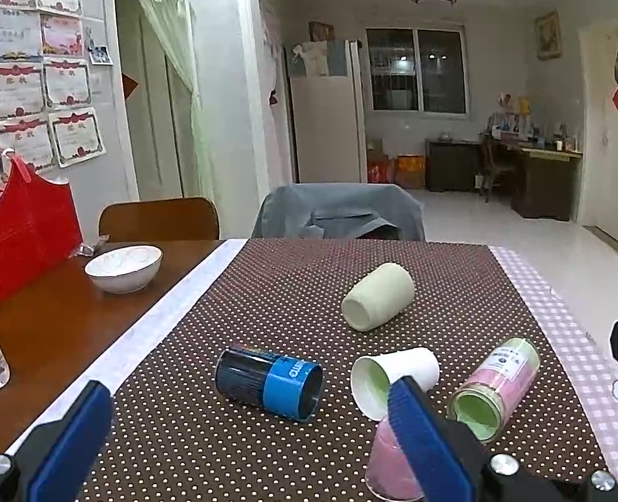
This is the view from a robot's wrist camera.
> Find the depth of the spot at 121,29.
The spot at 121,29 sits about 2011 mm away.
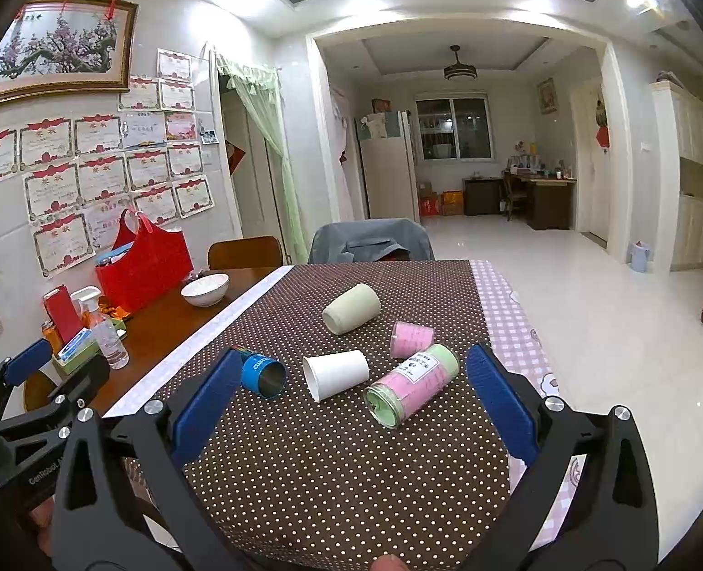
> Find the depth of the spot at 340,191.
The spot at 340,191 sits about 2603 mm away.
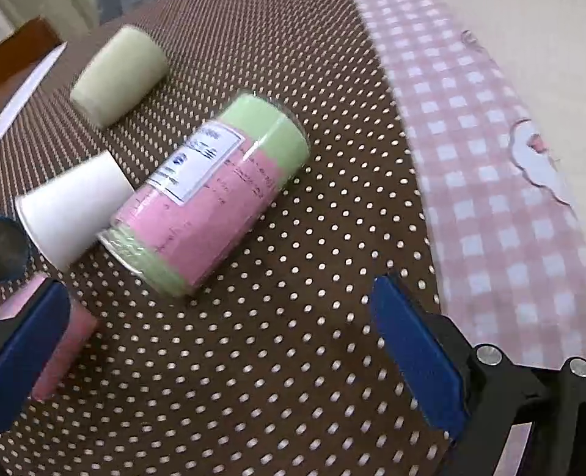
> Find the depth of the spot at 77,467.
The spot at 77,467 sits about 181 mm away.
